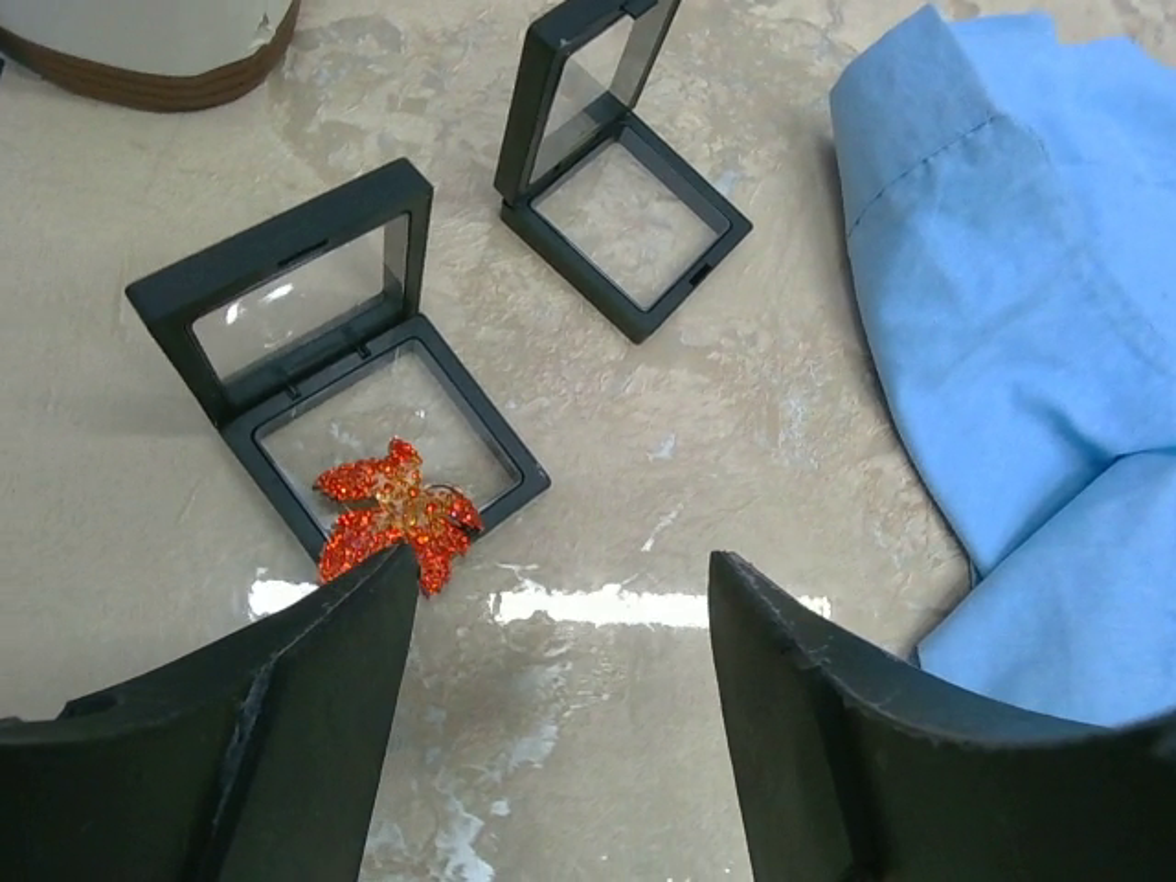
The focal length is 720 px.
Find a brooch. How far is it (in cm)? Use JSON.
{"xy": [394, 511], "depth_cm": 19.8}
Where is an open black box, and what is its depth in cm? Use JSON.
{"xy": [276, 228], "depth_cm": 15.1}
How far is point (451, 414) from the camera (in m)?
0.226
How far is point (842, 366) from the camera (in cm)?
27.7
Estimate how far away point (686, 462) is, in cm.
24.6
